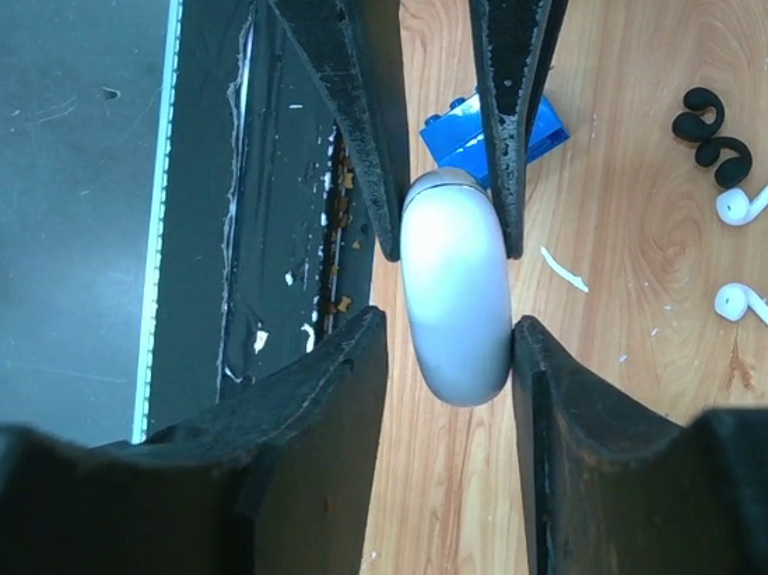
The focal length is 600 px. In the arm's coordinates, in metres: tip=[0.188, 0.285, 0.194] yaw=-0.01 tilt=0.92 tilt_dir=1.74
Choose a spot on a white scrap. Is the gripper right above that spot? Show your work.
White scrap: at (561, 270)
Where the gripper would land: (447, 325)
Offset right in the picture ≈ 0.011 m
Offset up in the picture ≈ 0.011 m
Picture right, in the arm's axes = (cos(yaw), sin(yaw)) = (cos(-0.01), sin(-0.01)) = (1.000, -0.010)
Picture up, in the arm's axes = (-sin(yaw), cos(yaw)) = (0.010, 1.000)
Move = offset right × picture right + offset up × picture up = 0.011 × (1.000, -0.010) + 0.011 × (0.010, 1.000) = (0.011, 0.011) m
Target = tip + move = (0.188, 0.285) + (0.011, 0.011) = (0.199, 0.296) m
Length of the move = √(0.011² + 0.011²) = 0.016 m
Lined up (within 0.02 m)? 0.016 < 0.02, so yes
